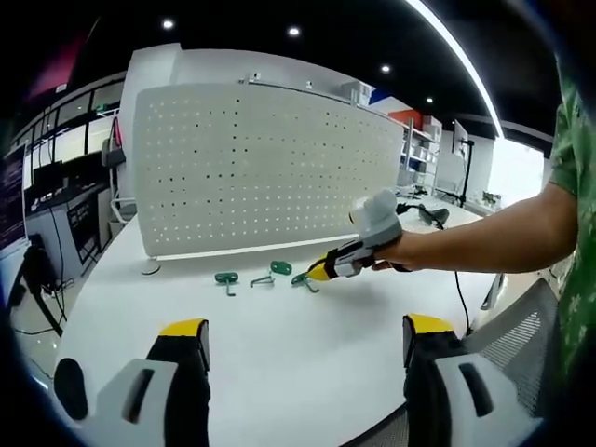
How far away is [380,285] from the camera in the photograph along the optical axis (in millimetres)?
372

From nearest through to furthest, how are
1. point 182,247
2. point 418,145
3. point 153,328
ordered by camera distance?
point 153,328, point 182,247, point 418,145

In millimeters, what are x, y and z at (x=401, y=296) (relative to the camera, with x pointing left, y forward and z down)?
(-194, 337, 135)

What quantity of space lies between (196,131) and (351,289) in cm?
42.6

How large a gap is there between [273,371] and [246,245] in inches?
11.99

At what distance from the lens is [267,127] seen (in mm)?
362

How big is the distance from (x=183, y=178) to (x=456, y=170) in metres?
5.652

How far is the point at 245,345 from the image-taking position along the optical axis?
8.62 inches

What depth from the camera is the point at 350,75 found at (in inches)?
106.94

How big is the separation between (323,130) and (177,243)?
41.7 centimetres

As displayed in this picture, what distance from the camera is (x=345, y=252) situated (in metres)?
0.336

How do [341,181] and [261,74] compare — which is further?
[261,74]

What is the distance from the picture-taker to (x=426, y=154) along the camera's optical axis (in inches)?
138.68

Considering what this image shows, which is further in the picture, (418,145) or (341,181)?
(418,145)

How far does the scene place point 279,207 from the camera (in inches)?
17.58

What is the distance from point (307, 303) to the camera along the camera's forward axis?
31.4 centimetres

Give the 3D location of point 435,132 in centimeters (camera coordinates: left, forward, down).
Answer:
(-321.5, 358.0, -232.4)

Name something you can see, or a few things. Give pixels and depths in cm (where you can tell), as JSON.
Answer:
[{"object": "white table", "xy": [307, 372], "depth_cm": 19.1}, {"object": "white pegboard plate", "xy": [261, 168], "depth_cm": 39.2}, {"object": "cable", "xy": [461, 298]}, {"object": "mesh chair", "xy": [521, 326]}]
